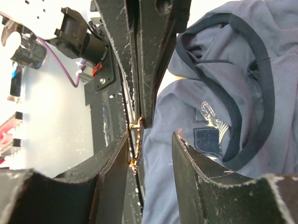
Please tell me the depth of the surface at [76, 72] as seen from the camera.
59.7 centimetres from the camera.
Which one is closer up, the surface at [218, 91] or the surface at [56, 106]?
The surface at [218, 91] is nearer the lens.
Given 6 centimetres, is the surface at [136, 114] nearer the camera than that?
nope
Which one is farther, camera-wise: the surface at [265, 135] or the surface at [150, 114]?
The surface at [265, 135] is further away.
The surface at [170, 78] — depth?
38.4 centimetres.
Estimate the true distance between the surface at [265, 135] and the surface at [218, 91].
Roughly 8.7 centimetres.
